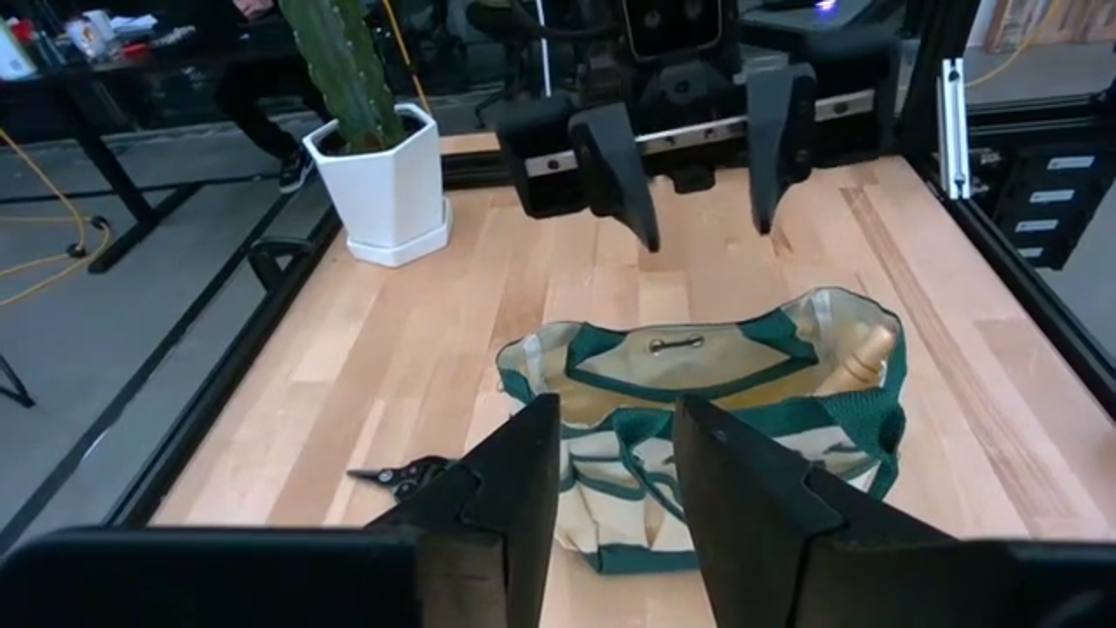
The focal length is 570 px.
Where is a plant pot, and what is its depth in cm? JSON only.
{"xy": [381, 184], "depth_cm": 59.0}
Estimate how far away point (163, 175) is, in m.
3.263
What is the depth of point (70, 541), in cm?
3.5
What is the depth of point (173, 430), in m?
0.492
